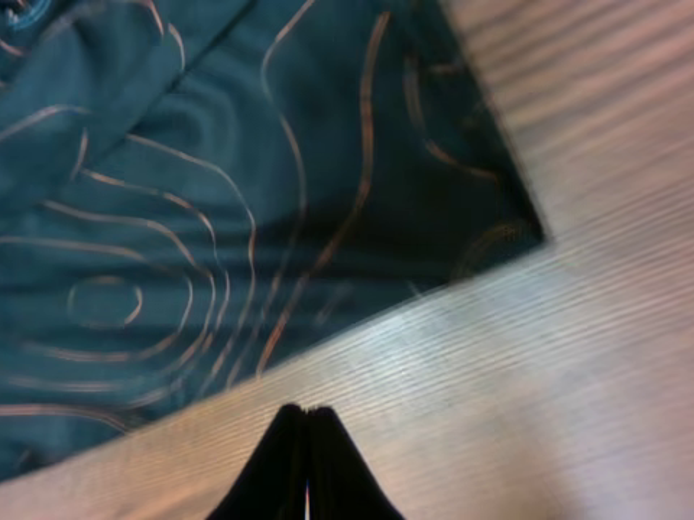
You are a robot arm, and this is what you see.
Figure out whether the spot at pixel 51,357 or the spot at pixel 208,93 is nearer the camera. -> The spot at pixel 208,93.
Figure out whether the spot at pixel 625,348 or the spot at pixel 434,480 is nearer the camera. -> The spot at pixel 625,348.
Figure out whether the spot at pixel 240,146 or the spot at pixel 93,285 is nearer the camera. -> The spot at pixel 240,146.
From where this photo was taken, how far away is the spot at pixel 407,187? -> 5.8 inches.
